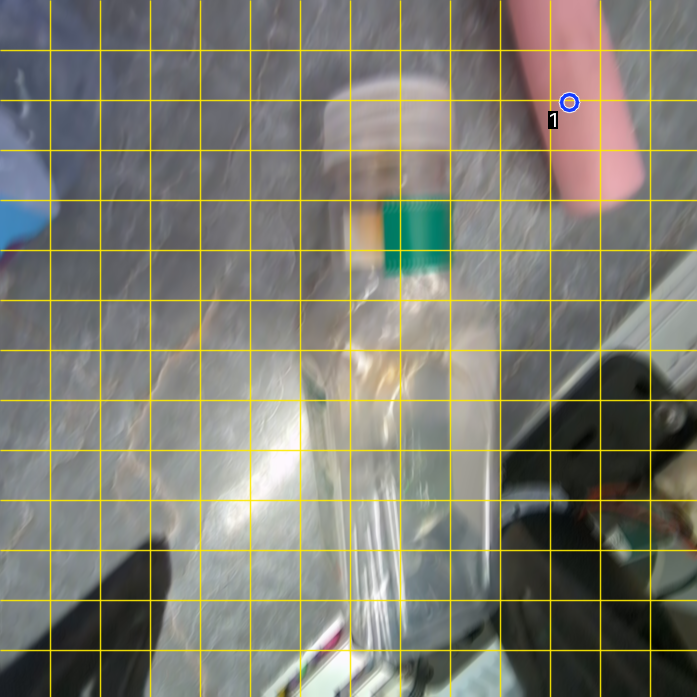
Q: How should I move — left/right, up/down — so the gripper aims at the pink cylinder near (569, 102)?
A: Move 7.4 cm right and 9.3 cm up.
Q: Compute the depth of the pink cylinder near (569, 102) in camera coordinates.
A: The camera is 12.2 cm from the pink cylinder near (569, 102).
